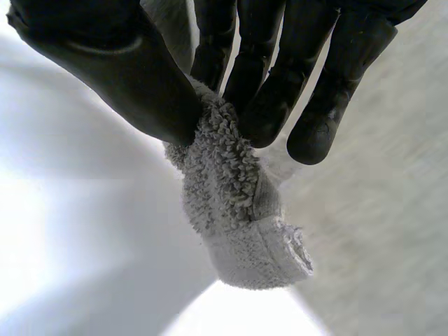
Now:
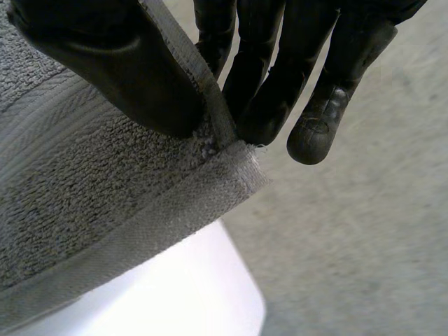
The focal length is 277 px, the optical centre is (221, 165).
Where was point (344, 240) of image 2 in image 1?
out of view
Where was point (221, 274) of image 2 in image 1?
out of view
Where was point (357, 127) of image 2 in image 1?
[446, 140]
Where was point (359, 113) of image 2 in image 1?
[444, 122]
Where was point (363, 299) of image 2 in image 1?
out of view
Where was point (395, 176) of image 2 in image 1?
out of view
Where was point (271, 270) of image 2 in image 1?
out of view
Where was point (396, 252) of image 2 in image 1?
out of view
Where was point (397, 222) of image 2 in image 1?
out of view
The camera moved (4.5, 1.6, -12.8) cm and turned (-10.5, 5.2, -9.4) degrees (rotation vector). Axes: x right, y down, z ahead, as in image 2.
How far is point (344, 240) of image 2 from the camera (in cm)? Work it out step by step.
Same point in image 1: out of view, so can't triangulate
Estimated depth ≈ 66.4 cm
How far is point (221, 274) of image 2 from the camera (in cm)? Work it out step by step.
Same point in image 1: out of view, so can't triangulate
Estimated depth ≈ 63.2 cm
